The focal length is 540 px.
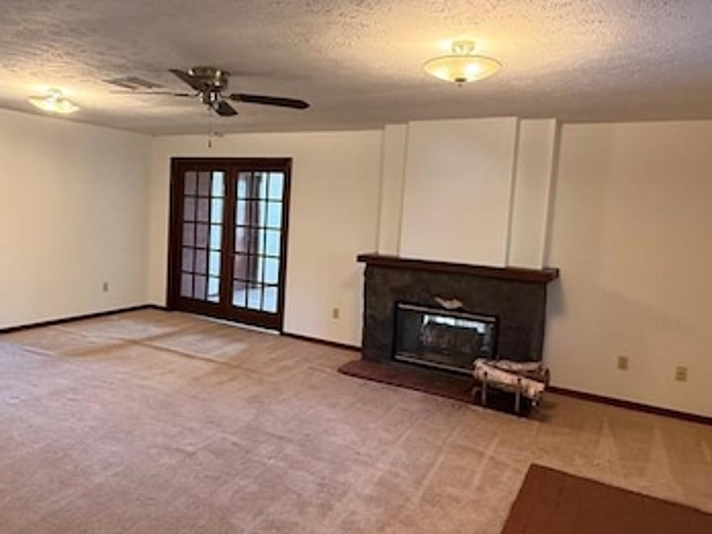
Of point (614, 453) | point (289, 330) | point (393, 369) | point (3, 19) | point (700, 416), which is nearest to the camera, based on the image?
point (3, 19)

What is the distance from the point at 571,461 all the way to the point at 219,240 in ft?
15.1

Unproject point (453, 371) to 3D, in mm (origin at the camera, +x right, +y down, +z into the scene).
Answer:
(858, 926, 4958)

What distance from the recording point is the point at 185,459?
10.1 feet

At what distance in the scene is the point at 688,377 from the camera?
433cm

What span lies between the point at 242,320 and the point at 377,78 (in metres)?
4.01

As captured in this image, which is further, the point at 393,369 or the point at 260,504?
the point at 393,369

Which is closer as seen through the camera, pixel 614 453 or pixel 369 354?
pixel 614 453

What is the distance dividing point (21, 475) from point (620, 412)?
13.7ft

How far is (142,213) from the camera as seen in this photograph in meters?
6.91

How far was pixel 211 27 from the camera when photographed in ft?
7.75

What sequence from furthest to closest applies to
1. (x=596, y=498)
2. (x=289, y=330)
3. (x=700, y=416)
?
(x=289, y=330), (x=700, y=416), (x=596, y=498)

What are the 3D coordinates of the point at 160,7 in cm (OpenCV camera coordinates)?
(-81, -107, 215)

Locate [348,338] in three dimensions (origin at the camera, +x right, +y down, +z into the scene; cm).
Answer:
(-9, 74, 577)

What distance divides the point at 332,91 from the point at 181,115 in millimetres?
2127

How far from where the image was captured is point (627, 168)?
14.5ft

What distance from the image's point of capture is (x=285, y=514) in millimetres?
2640

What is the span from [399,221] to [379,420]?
79.2 inches

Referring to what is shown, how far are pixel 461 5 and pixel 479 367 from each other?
2924 mm

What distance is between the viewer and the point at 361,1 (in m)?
2.01

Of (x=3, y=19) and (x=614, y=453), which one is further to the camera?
(x=614, y=453)

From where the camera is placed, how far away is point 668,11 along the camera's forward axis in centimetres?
206

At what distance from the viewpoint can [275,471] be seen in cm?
303
